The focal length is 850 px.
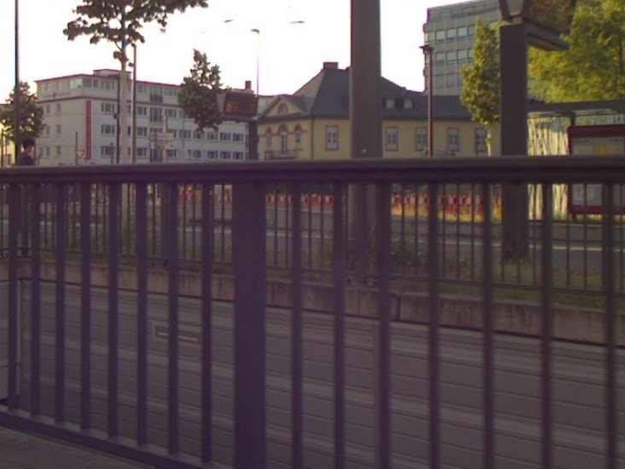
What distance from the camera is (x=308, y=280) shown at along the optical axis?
8.85 meters

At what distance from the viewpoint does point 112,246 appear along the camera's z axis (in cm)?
994

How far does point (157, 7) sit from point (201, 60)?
59.1 ft

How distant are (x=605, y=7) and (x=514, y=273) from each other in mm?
55639

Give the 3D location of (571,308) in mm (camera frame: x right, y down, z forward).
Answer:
(1956, 542, 7242)

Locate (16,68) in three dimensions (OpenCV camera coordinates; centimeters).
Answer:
(-545, -297, 1490)

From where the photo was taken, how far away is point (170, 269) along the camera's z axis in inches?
368

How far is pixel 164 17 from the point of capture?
39.8 ft

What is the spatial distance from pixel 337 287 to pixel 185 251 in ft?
7.60

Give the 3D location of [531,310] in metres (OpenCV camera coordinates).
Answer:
(1.68, 0.57, 7.30)

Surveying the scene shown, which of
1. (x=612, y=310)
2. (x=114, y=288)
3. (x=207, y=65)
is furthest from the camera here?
(x=207, y=65)

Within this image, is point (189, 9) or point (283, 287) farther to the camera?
point (189, 9)

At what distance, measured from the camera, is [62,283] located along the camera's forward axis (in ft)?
33.2

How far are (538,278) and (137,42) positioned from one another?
640cm

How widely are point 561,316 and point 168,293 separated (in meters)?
4.01

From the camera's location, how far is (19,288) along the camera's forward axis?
10481 millimetres

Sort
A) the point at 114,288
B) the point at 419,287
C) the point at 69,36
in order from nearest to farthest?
the point at 419,287, the point at 114,288, the point at 69,36

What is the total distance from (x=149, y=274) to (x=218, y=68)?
20.9 m

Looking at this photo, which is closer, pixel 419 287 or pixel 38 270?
pixel 419 287

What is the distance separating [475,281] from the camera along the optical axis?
25.1ft

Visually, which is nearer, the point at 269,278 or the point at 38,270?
the point at 269,278

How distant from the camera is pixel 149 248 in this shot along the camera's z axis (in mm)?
10212

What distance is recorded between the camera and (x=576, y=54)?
57.7 meters
